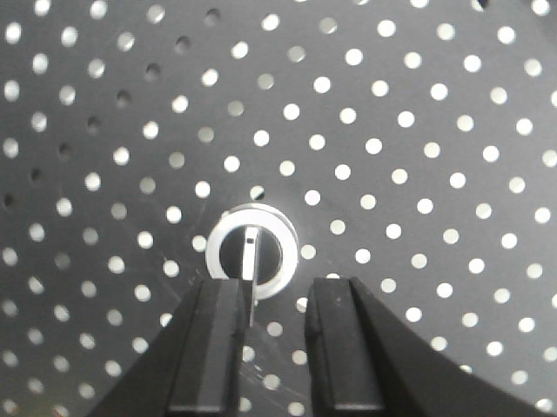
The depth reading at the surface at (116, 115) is 6.8 inches.
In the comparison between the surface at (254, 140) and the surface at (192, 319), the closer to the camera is the surface at (192, 319).
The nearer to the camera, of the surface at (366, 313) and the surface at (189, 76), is the surface at (366, 313).
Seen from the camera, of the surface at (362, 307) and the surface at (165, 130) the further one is the surface at (165, 130).
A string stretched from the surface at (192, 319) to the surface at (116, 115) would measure 4.4 inches.
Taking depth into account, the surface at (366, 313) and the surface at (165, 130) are 4.6 inches apart.
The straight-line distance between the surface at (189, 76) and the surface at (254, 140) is 1.4 inches.
